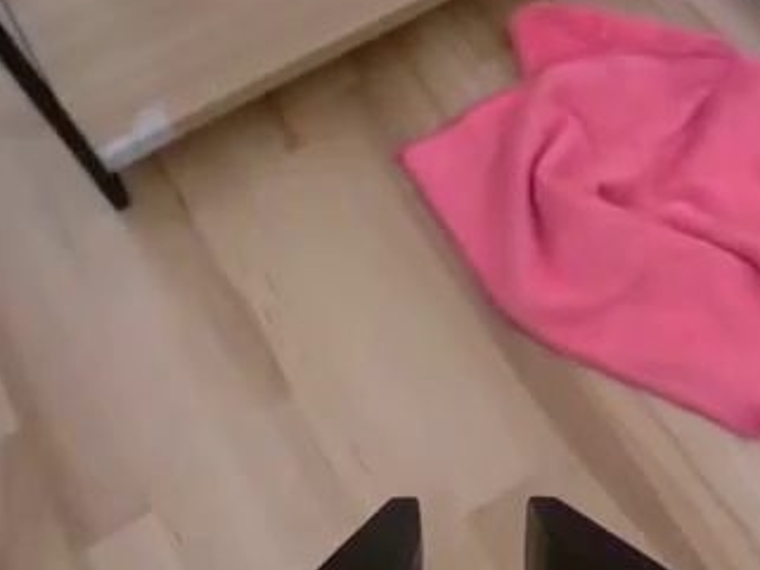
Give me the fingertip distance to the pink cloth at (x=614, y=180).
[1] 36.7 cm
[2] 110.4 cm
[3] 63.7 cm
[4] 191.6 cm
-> 1
